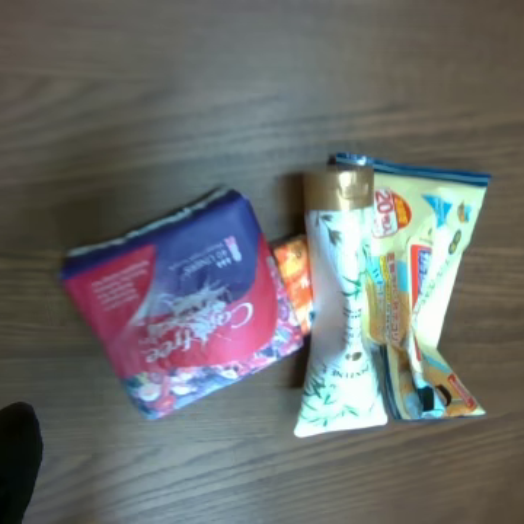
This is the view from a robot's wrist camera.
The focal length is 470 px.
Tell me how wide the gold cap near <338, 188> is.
2.9cm
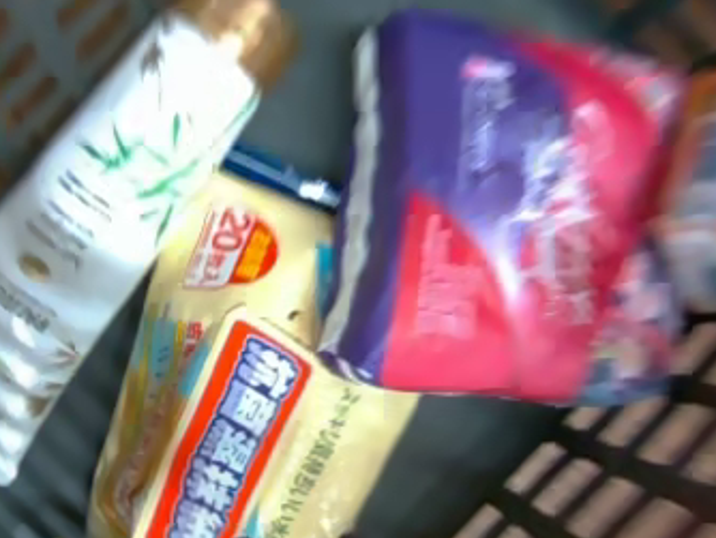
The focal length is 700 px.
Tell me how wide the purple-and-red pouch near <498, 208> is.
10.8cm
